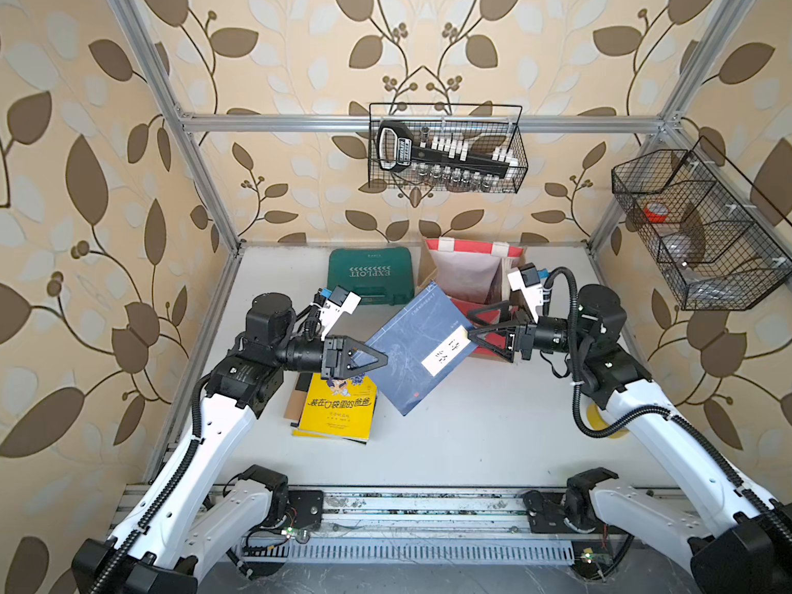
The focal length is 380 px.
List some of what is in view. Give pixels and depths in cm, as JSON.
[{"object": "red tape roll", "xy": [655, 211], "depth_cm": 81.8}, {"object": "black socket wrench set", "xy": [444, 157], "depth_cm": 84.5}, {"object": "black brown cover book", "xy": [294, 408], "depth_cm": 79.1}, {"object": "aluminium base rail", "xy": [385, 524], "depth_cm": 73.7}, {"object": "aluminium frame", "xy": [190, 123], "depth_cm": 92.4}, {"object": "green plastic tool case", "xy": [384, 275], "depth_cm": 107.8}]
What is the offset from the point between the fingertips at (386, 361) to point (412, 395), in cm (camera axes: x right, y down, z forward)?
4.2, 5.5, -0.2
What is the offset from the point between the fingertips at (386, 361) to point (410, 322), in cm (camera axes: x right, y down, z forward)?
4.0, -6.2, 0.8
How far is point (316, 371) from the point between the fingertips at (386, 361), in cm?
11.1
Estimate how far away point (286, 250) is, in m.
1.218
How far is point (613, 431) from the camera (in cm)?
50.4
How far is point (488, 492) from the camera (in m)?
0.779
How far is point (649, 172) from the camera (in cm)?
96.2
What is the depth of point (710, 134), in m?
0.796
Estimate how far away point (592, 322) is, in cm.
55.1
